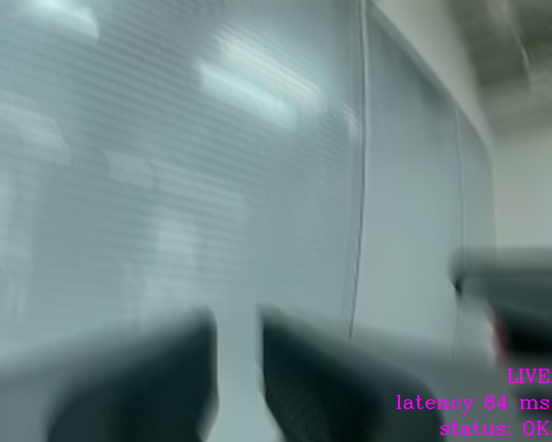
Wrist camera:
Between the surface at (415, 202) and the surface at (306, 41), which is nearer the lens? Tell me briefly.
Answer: The surface at (306, 41), it seems.
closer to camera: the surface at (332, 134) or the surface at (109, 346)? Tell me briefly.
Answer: The closer one is the surface at (109, 346).
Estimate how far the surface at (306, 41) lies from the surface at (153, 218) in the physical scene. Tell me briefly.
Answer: That's roughly 68.2 centimetres.
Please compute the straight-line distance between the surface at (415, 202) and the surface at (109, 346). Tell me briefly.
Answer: It's about 127.2 centimetres.
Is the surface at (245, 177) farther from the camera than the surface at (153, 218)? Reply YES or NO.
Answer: YES.
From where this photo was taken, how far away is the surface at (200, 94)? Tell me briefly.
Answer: I'd estimate 55.2 centimetres.
